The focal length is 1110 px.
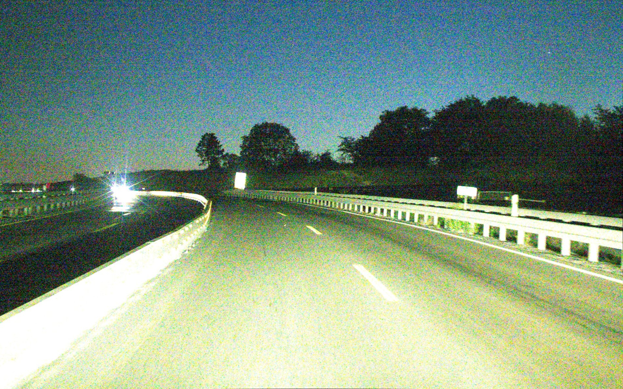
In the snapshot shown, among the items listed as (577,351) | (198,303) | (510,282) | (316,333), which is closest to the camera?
(577,351)

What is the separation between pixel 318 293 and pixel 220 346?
4790 millimetres

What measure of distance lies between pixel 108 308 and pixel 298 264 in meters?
8.09

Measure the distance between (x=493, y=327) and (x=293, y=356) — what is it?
9.37ft

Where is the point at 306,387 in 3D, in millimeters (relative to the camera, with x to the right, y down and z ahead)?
(-21, 1423, 8065)

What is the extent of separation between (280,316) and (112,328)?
1931 millimetres

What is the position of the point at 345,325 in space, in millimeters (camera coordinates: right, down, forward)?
(373, 1405, 11650)

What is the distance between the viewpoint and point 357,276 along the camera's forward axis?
17.5 metres

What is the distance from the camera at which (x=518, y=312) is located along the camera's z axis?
1295cm

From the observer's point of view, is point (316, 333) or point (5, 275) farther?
point (5, 275)

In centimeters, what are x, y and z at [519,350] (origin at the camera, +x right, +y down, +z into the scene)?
(187, 142, 991)

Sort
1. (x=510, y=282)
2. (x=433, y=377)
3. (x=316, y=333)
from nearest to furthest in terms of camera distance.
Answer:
(x=433, y=377), (x=316, y=333), (x=510, y=282)

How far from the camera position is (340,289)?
1531 centimetres

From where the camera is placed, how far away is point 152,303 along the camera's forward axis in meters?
13.4

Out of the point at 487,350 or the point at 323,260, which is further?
the point at 323,260

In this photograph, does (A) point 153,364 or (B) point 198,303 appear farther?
(B) point 198,303

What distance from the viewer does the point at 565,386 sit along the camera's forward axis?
26.9 ft

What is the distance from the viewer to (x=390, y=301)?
13.9 metres

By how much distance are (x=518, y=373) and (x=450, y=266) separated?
424 inches

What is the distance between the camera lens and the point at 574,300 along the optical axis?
46.6 ft

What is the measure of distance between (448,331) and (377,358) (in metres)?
1.89

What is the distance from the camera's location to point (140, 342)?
34.0 ft

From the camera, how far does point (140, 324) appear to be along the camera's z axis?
37.7 feet
